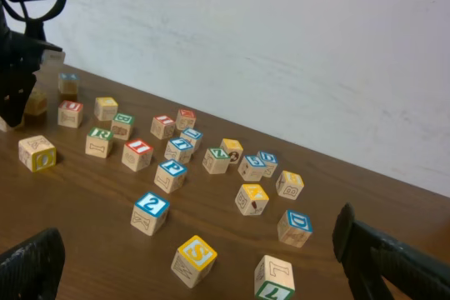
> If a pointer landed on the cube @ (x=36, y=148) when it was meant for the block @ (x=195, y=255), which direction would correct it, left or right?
right
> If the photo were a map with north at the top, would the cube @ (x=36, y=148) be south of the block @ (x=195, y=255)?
no
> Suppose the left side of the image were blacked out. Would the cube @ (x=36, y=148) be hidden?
yes
